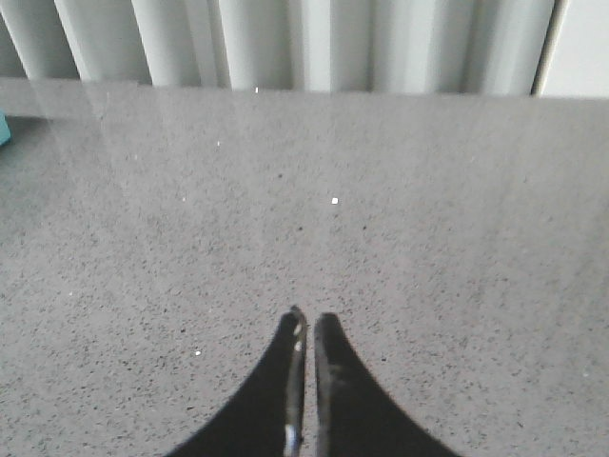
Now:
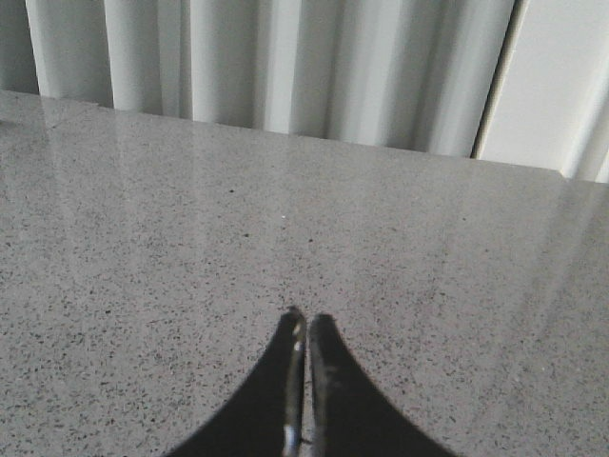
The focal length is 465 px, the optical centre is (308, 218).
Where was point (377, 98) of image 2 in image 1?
[423, 42]
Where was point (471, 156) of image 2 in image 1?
[532, 92]
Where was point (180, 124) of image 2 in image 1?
[220, 96]
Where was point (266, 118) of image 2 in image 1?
[306, 75]
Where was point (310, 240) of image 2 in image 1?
[364, 227]
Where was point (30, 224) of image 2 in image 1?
[99, 238]
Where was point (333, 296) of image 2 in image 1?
[392, 293]
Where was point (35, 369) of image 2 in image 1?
[130, 398]
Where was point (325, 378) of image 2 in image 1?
on the gripper
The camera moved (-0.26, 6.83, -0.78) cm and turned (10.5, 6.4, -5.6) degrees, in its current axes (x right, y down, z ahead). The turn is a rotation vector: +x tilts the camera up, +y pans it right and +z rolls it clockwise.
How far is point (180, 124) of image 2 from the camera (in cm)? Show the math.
In image 1: (220, 96)
Lens distortion: small
With the camera's turn undone = (220, 96) rotated by (-10.5, -6.4, 5.6) degrees = (177, 171)
Parallax in y = 171 − 124 = 47 px
Pixels from centre = 171 − 218 = -47 px
Depth = (focal length × move down − pixels from centre × move ahead) ÷ parallax = (465 × 6.83 − (-47) × (-0.78)) ÷ 47 = (3175.95 − 36.66) ÷ 47 = 3139.29 ÷ 47 = 66.8 cm
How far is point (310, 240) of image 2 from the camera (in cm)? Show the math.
In image 1: (364, 227)
Lens distortion: small
With the camera's turn undone = (364, 227) rotated by (-10.5, -6.4, 5.6) degrees = (307, 316)
Parallax in y = 316 − 240 = 76 px
Pixels from centre = 316 − 218 = 98 px
Depth = (focal length × move down − pixels from centre × move ahead) ÷ parallax = (465 × 6.83 − 98 × (-0.78)) ÷ 76 = (3175.95 − (-76.44)) ÷ 76 = 3252.39 ÷ 76 = 42.8 cm
